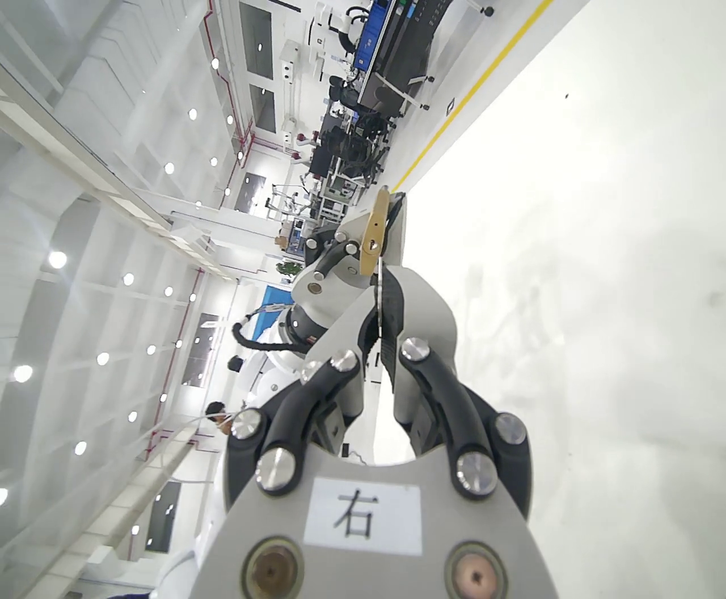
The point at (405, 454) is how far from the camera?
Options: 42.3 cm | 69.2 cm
42.3 cm
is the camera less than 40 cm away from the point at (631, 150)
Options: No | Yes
Yes
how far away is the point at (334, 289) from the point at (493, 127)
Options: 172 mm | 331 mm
331 mm
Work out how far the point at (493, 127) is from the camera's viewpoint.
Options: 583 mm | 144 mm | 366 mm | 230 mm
366 mm
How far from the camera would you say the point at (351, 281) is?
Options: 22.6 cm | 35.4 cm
22.6 cm
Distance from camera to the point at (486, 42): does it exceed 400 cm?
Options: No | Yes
No
